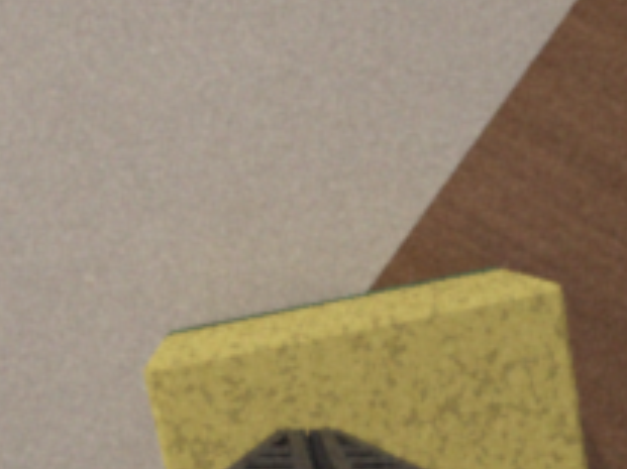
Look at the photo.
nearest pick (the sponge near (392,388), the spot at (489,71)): sponge near (392,388)
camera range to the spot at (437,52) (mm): 181
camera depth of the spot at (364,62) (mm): 179
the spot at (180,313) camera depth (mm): 176
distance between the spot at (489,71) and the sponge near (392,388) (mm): 94
